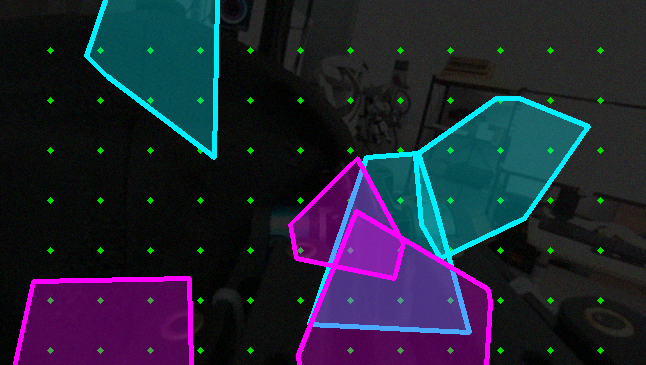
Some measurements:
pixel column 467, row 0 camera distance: 304 cm
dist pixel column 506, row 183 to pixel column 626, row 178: 155 cm
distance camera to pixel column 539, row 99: 156 cm
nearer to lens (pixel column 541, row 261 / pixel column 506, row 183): pixel column 541, row 261
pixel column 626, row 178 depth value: 142 cm
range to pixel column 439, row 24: 322 cm
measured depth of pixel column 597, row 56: 253 cm
